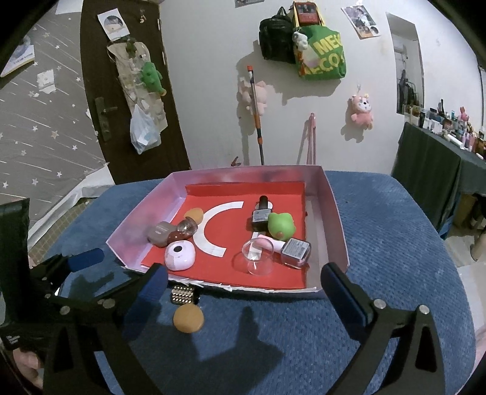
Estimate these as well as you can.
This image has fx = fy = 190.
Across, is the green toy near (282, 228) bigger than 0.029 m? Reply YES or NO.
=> YES
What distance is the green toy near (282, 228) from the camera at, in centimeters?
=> ~25.0 cm
